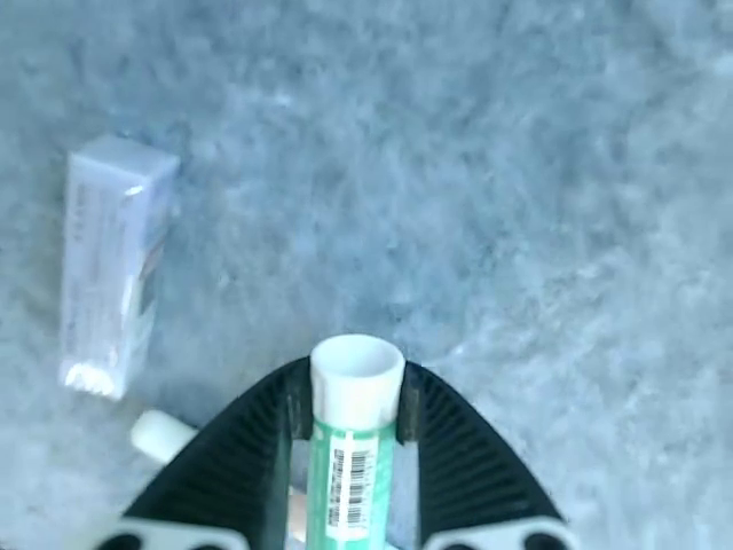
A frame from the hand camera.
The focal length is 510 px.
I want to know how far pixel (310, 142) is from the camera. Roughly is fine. 11 centimeters
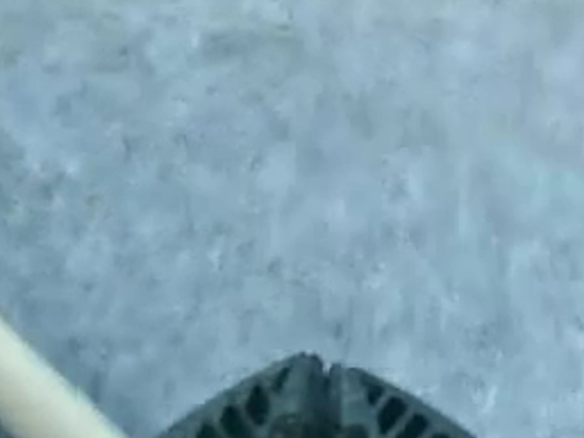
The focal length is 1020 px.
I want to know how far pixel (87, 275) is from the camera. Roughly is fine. 18 centimeters
